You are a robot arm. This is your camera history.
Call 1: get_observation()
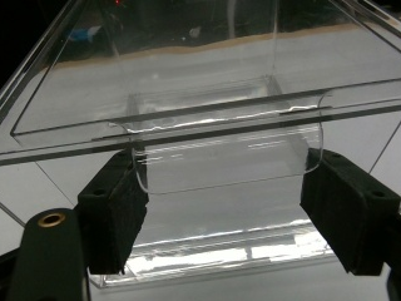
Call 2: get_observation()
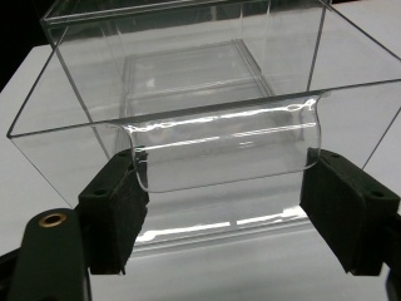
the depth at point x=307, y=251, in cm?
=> 15.8
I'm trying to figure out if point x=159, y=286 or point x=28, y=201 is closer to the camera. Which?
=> point x=159, y=286
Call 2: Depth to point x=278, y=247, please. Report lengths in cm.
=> 16.2
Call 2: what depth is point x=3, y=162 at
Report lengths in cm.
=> 23.6
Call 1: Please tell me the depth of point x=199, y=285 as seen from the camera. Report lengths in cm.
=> 15.6
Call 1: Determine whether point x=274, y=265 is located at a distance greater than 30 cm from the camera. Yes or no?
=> No.
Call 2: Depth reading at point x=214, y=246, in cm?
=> 16.5
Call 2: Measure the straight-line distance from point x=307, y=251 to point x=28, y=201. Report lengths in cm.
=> 19.9
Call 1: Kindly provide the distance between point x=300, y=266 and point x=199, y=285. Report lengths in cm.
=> 5.9
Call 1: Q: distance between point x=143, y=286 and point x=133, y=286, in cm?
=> 0.6
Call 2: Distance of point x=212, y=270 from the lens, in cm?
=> 15.6
